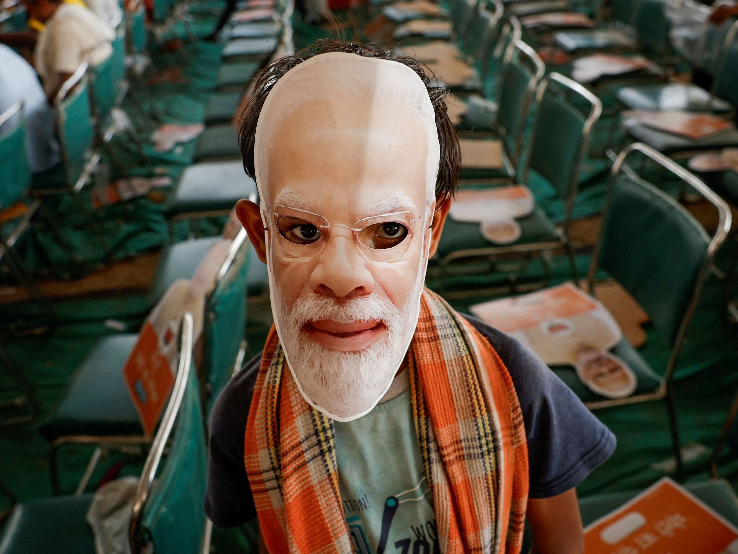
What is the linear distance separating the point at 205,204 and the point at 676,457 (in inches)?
66.0

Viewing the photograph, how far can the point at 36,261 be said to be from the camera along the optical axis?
2.82 m

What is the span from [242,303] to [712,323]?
1797 mm

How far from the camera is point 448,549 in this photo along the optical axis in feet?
2.39

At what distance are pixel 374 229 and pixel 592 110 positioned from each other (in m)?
1.63

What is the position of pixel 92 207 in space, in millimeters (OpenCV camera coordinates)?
(-1469, -371, 3256)

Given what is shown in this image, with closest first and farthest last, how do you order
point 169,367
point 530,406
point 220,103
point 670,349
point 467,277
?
point 530,406 → point 169,367 → point 670,349 → point 467,277 → point 220,103

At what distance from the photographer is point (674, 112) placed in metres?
2.85

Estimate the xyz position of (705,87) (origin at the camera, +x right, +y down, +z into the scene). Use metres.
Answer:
(1.87, -1.05, 3.59)

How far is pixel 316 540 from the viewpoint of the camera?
0.70 m

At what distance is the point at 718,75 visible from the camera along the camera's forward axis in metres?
2.86

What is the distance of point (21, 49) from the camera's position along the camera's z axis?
388 centimetres

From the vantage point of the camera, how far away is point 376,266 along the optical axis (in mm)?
594

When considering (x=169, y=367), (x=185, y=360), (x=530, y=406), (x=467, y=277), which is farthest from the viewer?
(x=467, y=277)

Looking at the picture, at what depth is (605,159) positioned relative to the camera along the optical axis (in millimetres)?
3560

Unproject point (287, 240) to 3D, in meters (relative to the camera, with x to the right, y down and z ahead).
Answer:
(-0.08, -0.04, 0.60)

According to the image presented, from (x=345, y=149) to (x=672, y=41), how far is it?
4.29 m

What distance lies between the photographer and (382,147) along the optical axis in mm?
584

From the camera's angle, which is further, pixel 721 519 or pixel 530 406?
pixel 721 519

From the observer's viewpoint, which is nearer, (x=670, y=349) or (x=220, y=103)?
(x=670, y=349)

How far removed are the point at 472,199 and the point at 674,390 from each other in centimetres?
91

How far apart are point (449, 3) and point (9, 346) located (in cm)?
443

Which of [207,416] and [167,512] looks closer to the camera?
[167,512]
